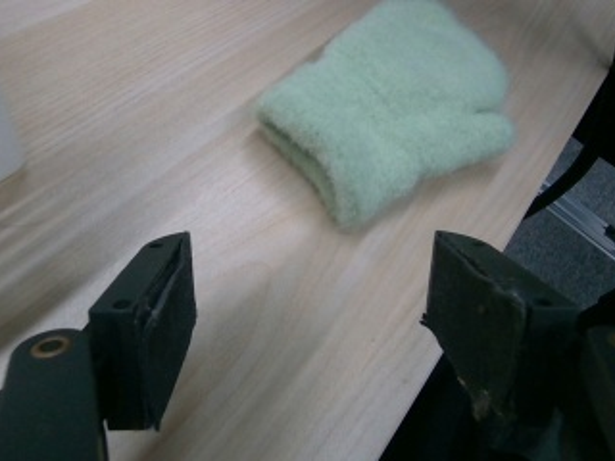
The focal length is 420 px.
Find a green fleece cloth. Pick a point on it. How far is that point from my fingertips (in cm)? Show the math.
Where the fingertips would meet: pixel (316, 258), depth: about 11.4 cm
Green fleece cloth: pixel (381, 116), depth: about 15.5 cm
Ahead = object depth - fingertip depth = 15.5 - 11.4 = 4.1 cm
Right of the fingertips: about 2.8 cm
Down from the fingertips: about -5.0 cm
Straight-line distance = sqrt(ahead^2 + right^2 + down^2) = sqrt(4.1^2 + 2.8^2 + (-5.0)^2) = 7.0 cm
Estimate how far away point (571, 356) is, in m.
0.07
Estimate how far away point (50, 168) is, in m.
0.13
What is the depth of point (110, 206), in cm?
13.3
